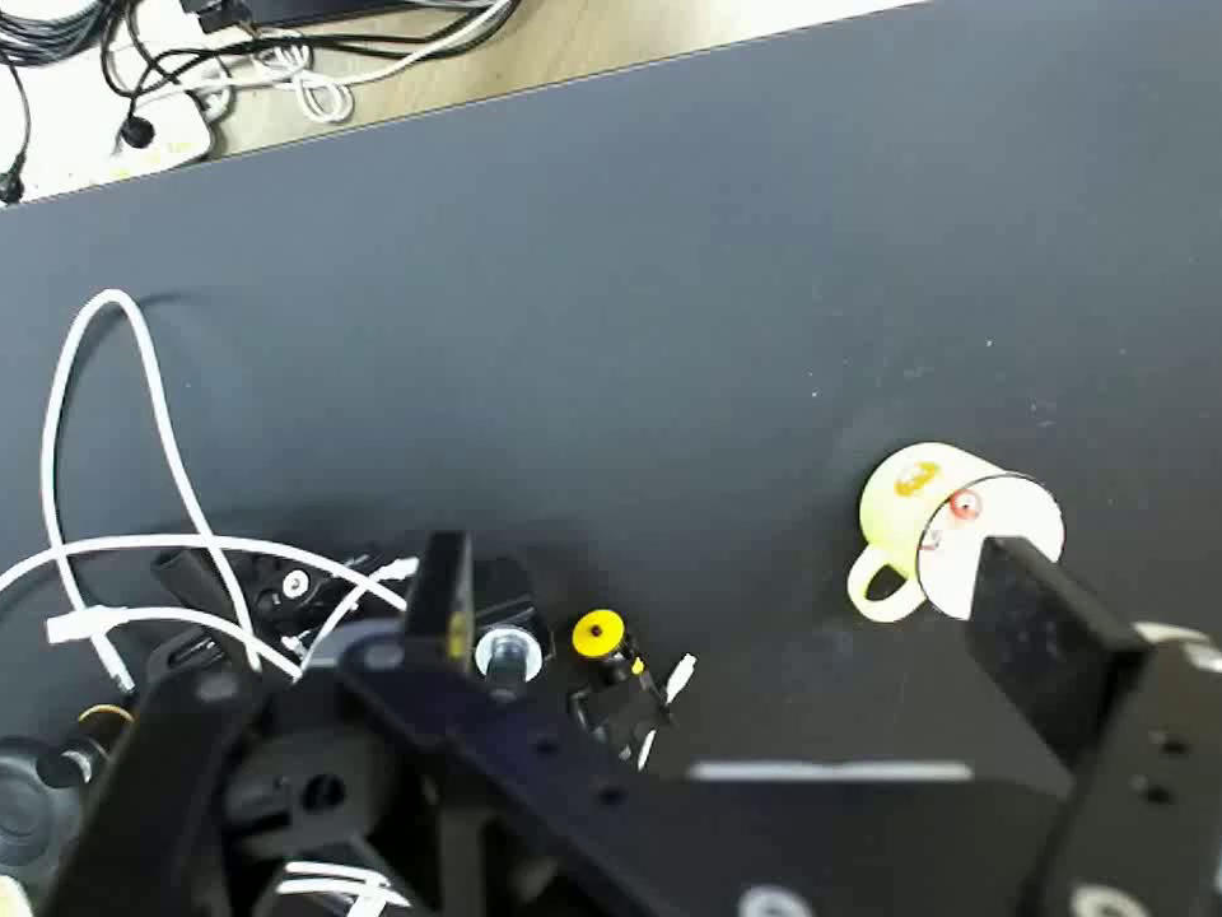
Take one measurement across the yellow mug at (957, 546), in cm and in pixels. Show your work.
Physical span ≈ 10.4 cm
Opposite edges: (947, 613), (972, 454)
Apparent span = √((972 − 947)² + (613 − 454)²) = 161 px
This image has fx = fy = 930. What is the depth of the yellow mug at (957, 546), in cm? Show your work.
Distance = focal length × physical span / apparent span = 930 × 10.4 / 161 = 60.1 cm
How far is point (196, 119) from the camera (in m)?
1.372
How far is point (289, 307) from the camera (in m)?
0.529
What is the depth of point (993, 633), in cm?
15.3
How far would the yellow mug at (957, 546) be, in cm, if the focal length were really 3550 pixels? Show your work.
Distance = focal length × physical span / apparent span = 3550 × 10.4 / 161 = 229.3 cm
